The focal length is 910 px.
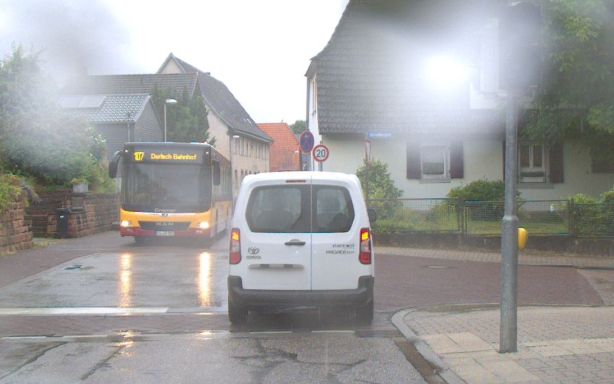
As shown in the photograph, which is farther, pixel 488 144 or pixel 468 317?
pixel 488 144

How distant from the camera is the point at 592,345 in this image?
871 centimetres

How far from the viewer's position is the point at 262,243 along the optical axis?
10524 mm

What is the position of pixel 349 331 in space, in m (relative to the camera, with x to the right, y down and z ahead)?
(0.48, 1.53, 10.42)

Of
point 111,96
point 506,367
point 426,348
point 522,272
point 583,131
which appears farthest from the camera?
point 111,96

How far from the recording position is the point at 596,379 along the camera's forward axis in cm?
729

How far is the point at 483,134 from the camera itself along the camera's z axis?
32.4m

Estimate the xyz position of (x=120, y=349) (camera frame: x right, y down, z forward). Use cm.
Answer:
(-192, 154, 938)

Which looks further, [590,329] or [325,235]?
[325,235]

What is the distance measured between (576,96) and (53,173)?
63.2 feet

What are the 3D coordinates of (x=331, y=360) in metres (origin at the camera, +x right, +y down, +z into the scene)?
(0.22, 1.50, 8.45)

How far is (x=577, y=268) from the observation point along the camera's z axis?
19372mm

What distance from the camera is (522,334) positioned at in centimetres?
963

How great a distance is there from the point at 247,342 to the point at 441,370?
8.18 ft

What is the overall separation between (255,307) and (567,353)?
147 inches

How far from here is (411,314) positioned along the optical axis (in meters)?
11.9

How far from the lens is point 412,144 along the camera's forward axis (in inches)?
1283

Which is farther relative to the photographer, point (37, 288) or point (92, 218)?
point (92, 218)

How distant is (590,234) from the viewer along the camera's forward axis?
865 inches

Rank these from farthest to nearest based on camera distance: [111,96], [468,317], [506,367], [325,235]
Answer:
[111,96]
[468,317]
[325,235]
[506,367]

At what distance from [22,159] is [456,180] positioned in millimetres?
16412

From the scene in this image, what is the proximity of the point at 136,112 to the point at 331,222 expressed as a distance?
41.3 m

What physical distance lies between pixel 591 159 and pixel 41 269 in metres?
22.1
